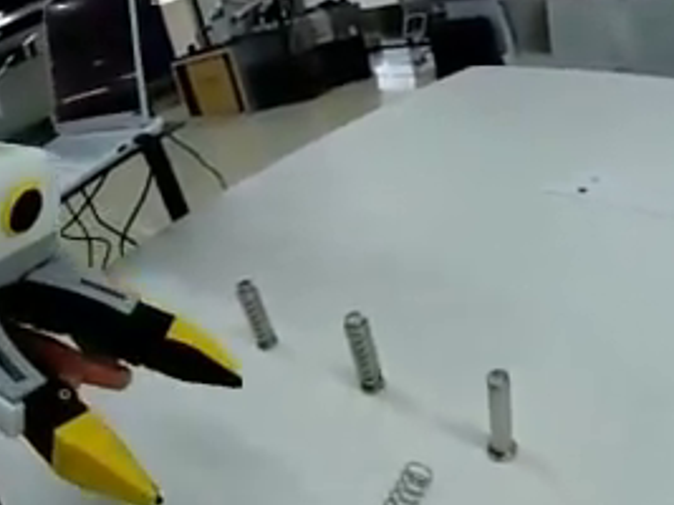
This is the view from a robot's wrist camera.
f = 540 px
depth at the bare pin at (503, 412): 25.2 centimeters
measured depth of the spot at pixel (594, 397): 28.7 centimeters
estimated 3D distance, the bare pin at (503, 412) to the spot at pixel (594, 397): 7.9 centimeters
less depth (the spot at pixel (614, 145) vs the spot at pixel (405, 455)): The spot at pixel (405, 455)
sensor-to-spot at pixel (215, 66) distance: 499.5 centimeters
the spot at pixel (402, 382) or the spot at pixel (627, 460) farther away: The spot at pixel (402, 382)
